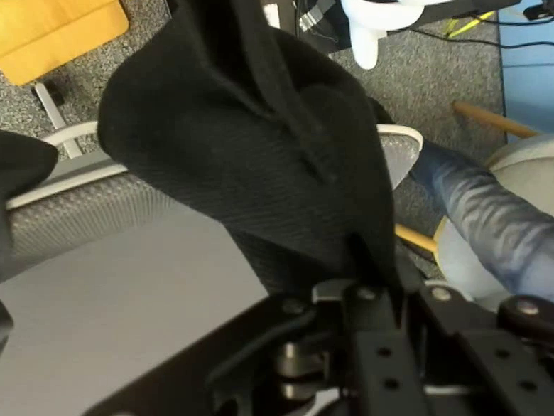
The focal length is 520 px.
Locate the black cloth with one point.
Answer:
(248, 149)

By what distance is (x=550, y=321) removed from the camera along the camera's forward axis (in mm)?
116

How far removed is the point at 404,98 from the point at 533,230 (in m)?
0.73

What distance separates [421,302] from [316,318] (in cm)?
2.8

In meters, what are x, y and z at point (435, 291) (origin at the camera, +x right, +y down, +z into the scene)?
(0.040, 0.021, 0.133)

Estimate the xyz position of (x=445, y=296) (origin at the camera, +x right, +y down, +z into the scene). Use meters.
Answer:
(0.042, 0.022, 0.130)

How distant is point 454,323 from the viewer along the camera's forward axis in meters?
0.12

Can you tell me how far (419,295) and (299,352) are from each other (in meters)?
0.04

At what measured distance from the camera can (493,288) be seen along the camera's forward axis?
4.033 feet

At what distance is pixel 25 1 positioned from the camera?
60.4 cm

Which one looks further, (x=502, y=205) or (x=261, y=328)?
(x=502, y=205)

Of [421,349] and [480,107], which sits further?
[480,107]

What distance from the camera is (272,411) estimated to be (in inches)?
4.73

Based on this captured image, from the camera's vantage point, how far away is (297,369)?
0.12 m

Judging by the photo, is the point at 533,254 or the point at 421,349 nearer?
the point at 421,349

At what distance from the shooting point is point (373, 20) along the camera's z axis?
57.5 cm

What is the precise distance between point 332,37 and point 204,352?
0.64 meters

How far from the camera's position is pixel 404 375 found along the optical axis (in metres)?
0.09
